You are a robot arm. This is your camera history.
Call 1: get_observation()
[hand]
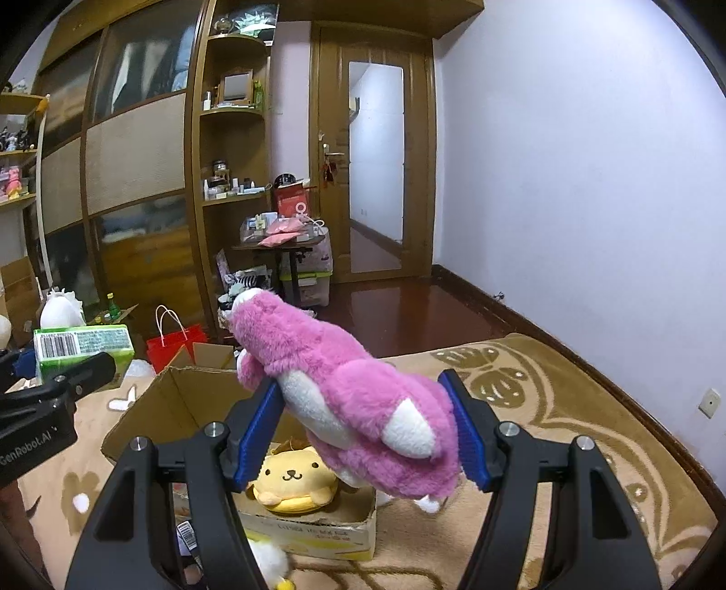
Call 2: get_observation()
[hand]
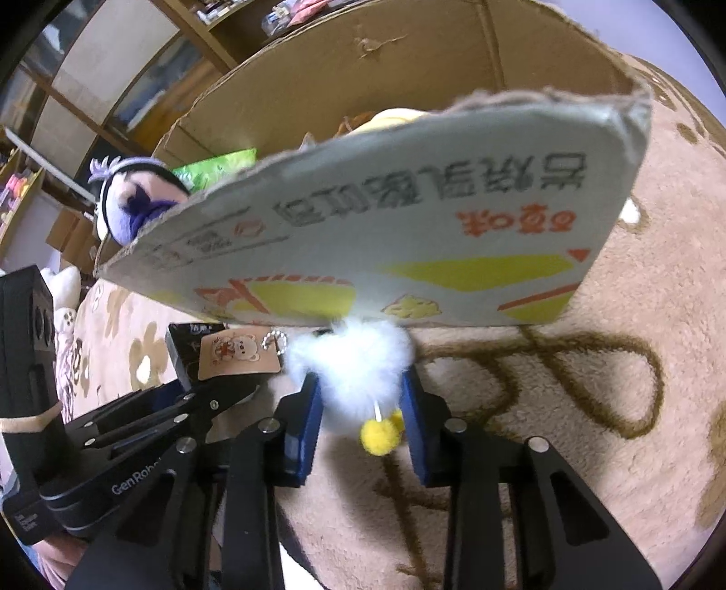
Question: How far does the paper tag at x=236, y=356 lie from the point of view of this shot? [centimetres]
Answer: 14 cm.

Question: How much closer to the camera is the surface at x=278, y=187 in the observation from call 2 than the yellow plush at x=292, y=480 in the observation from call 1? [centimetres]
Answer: 16 cm.

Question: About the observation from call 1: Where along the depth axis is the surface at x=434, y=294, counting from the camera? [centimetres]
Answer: 184 cm.

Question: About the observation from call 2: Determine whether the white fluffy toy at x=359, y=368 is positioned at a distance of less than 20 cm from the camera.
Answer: Yes.

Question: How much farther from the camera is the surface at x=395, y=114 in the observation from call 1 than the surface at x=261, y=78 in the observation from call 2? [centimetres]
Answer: 146 cm.

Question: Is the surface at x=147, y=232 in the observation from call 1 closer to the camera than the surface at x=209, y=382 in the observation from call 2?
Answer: No.

